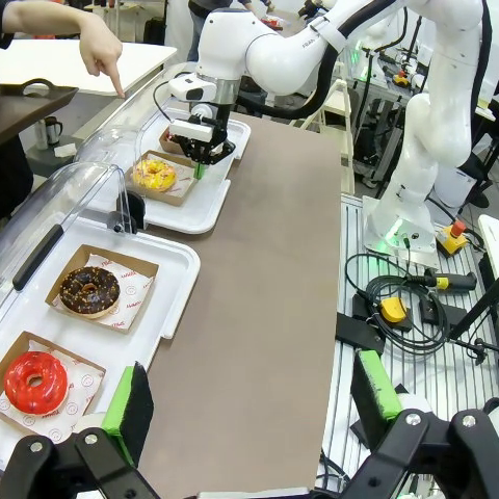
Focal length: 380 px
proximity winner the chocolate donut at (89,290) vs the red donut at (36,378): red donut
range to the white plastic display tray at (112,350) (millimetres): 519
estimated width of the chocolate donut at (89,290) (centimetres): 9
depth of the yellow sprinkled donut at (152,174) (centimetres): 77
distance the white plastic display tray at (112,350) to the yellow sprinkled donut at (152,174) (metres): 0.40
